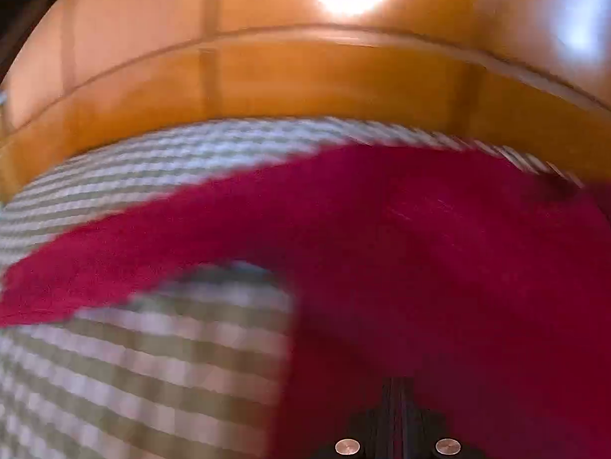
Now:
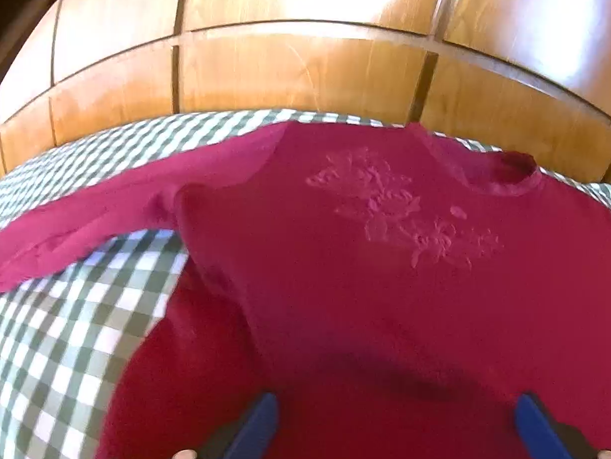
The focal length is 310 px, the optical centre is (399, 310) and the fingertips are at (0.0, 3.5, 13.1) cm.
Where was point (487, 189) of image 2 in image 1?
[537, 212]
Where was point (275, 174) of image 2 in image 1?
[350, 205]
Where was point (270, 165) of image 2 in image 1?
[342, 193]
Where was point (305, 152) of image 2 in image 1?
[371, 178]
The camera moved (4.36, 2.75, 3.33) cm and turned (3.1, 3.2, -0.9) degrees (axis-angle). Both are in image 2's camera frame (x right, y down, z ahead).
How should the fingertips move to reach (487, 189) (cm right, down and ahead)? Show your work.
Same point in image 1: (537, 212)
Lens distortion: significant, but it mostly cancels in the depth
Without the rotation = (537, 212) rotated by (-3.1, -3.2, 0.9) degrees = (516, 234)
Parallax in y = 234 - 189 = 45 px
Pixels from centre = 234 - 310 = -76 px
Depth = (focal length * move down - pixels from centre * move ahead) / parallax = (310 * 2.75 - (-76) * 3.33) / 45 = (852.5 - (-253.08)) / 45 = 1105.58 / 45 = 24.6 cm
Right of the camera ~ 7.6 cm
Down from the camera ~ -10.4 cm
Offset = (right, down, depth) - fingertips = (7.6, -10.4, 24.6) - (0.0, 3.5, 13.1) = (7.6, -13.9, 11.5) cm
Would the fingertips close on that exact spot? no
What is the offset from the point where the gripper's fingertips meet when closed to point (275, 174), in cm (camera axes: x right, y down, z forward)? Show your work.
Same point in image 1: (350, 205)
Lens distortion: too large to triangulate
Depth by eye ~ 20.4 cm
Right of the camera ~ -9.4 cm
Down from the camera ~ -10.2 cm
Offset = (right, down, depth) - fingertips = (-9.4, -10.2, 20.4) - (0.0, 3.5, 13.1) = (-9.4, -13.7, 7.3) cm
Would the fingertips close on that exact spot? no
